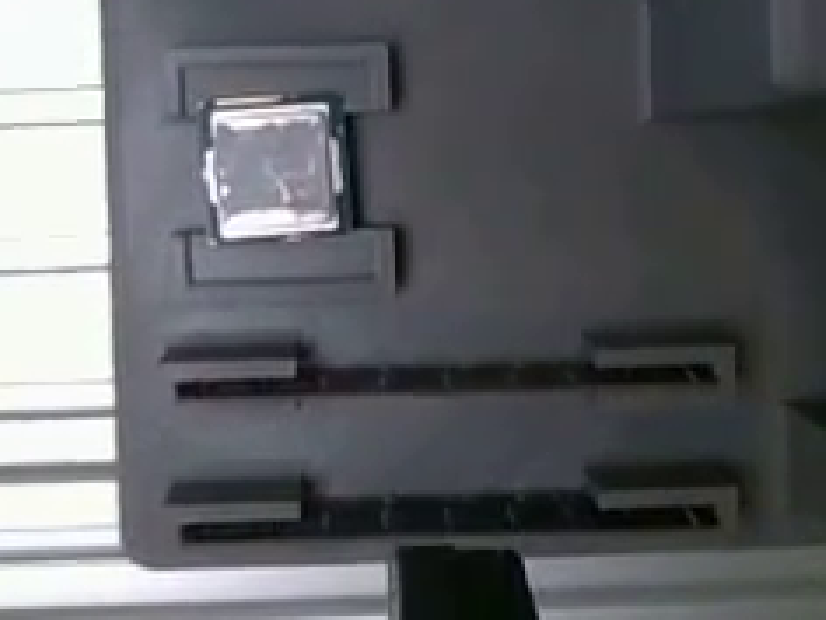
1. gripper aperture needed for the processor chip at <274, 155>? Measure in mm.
Just about 35mm.
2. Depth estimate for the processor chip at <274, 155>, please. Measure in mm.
Somewhere near 351mm.
